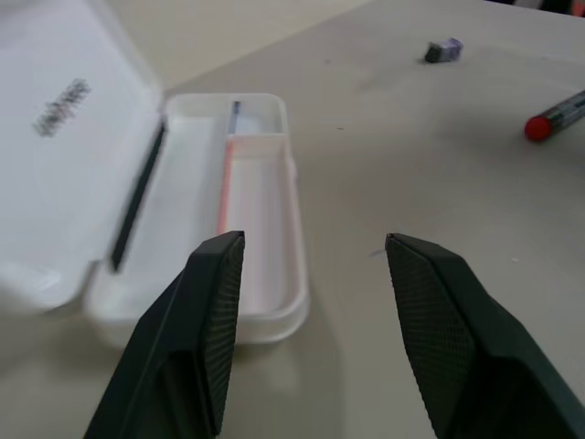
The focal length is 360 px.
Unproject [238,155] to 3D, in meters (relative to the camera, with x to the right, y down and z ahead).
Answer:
(-0.034, -0.042, 0.233)

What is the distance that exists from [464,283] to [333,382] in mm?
82

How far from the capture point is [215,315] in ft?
0.219

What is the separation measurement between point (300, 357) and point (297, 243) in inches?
2.16

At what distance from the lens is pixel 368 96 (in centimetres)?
30.7

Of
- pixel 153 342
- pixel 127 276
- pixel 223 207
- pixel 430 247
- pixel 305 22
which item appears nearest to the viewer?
pixel 153 342

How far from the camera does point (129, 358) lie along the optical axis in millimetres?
60

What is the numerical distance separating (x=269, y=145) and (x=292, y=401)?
0.513 feet

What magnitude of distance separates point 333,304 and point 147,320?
0.102 m

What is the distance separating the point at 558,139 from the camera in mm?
265

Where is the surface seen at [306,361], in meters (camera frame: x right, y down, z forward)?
(0.006, 0.055, 0.140)

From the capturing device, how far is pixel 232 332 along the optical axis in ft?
0.259

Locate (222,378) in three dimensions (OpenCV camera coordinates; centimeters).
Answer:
(-1.4, 3.1, 7.1)

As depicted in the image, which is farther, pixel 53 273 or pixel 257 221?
pixel 257 221

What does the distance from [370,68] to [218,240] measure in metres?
0.325

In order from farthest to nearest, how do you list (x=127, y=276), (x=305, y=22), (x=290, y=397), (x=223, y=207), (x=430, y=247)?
(x=305, y=22) → (x=223, y=207) → (x=127, y=276) → (x=290, y=397) → (x=430, y=247)

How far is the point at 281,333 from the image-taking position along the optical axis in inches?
5.82

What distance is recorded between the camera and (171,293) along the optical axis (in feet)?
0.231

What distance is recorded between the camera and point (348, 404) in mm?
126

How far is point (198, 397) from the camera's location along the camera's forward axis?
63mm

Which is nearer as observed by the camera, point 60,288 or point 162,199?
point 60,288

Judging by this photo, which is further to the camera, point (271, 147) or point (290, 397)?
point (271, 147)

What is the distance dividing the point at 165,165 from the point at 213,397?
7.35 inches
